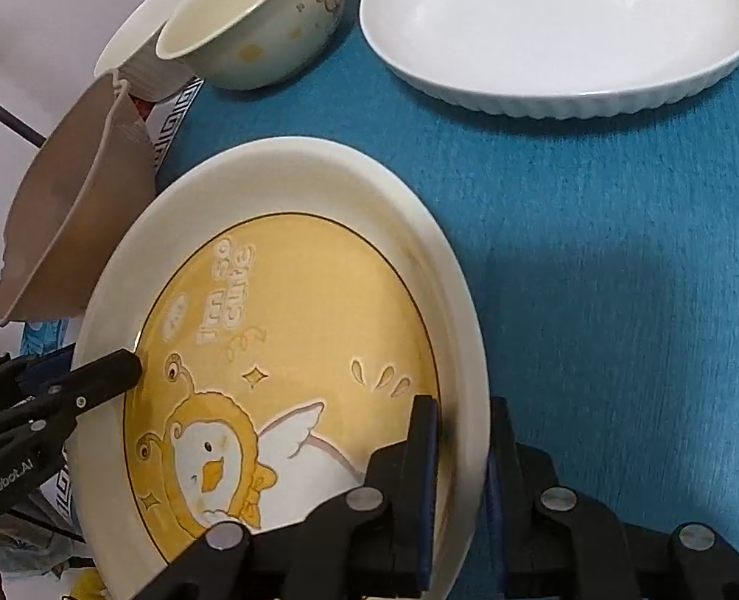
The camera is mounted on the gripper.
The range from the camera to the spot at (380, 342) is 14cm.
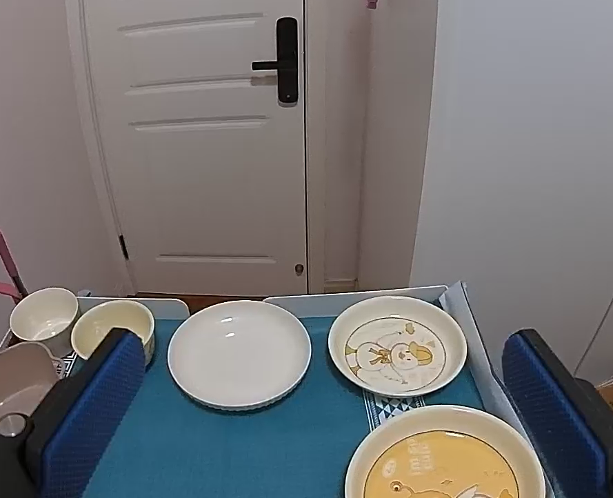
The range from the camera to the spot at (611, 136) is 53cm.
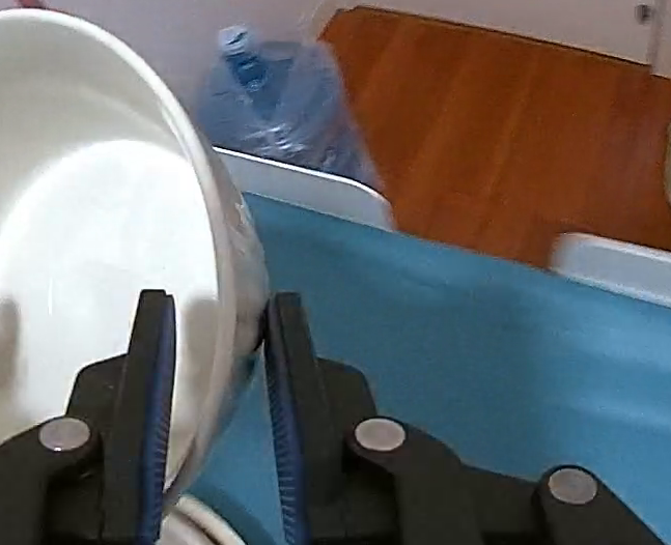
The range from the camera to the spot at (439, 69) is 130cm.
